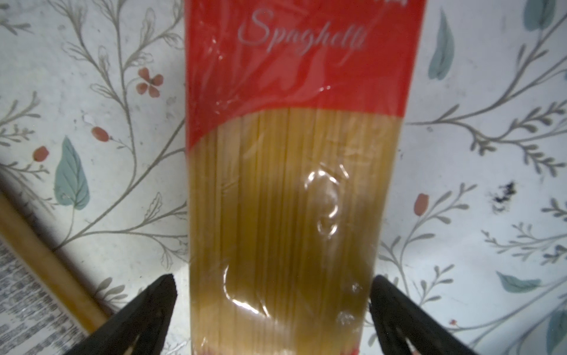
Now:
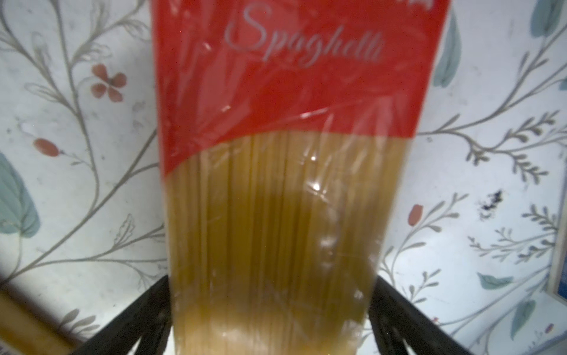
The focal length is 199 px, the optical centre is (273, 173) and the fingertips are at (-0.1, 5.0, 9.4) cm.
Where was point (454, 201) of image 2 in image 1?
[462, 192]
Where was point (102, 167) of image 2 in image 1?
[139, 151]
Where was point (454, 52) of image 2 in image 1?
[448, 47]
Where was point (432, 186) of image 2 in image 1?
[437, 175]
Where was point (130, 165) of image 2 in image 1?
[161, 149]
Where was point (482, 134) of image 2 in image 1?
[485, 124]
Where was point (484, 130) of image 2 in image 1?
[487, 120]
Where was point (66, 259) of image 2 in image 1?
[106, 230]
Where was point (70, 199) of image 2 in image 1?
[113, 177]
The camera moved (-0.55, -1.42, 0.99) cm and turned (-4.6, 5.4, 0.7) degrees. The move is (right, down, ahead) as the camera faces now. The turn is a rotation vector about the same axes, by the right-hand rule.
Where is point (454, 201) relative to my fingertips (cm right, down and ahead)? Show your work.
Match in image 1: (462, 192)
Lens distortion: small
Corrected for the turn = (462, 192) rotated by (4.6, -5.4, -0.7) degrees = (429, 173)
Disparity in y = 173 - 201 = -28 px
Pixels from centre = 173 - 173 = 0 px
Depth = (focal length * move down - pixels from centre * move ahead) / disparity = (199 * (-1.42) - 0 * 0.99) / (-28) = (-282.58 - 0) / (-28) = -282.58 / (-28) = 10.1 cm
Right of the camera = (x - centre x) * depth / focal length = (454 - 273) * 10.1 / 199 = 9.2 cm
Down from the camera = (y - centre y) * depth / focal length = (201 - 173) * 10.1 / 199 = 1.4 cm
From the fingertips = (right, down, depth) - fingertips = (9.2, 1.4, 10.1) - (-0.1, 5.0, 9.4) = (9.3, -3.6, 0.7) cm
Between the fingers? no
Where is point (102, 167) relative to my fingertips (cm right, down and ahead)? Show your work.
Match in image 1: (139, 151)
Lens distortion: small
Corrected for the turn = (139, 151) rotated by (4.6, -5.4, -0.7) degrees = (107, 134)
Disparity in y = 134 - 167 = -33 px
Pixels from centre = 134 - 173 = -39 px
Depth = (focal length * move down - pixels from centre * move ahead) / disparity = (199 * (-1.42) - (-39) * 0.99) / (-33) = (-282.58 - (-38.61)) / (-33) = -243.97 / (-33) = 7.4 cm
Right of the camera = (x - centre x) * depth / focal length = (102 - 273) * 7.4 / 199 = -6.4 cm
Down from the camera = (y - centre y) * depth / focal length = (167 - 173) * 7.4 / 199 = -0.2 cm
From the fingertips = (right, down, depth) - fingertips = (-6.4, -0.2, 7.4) - (-0.1, 5.0, 9.4) = (-6.3, -5.2, -2.0) cm
Between the fingers? no
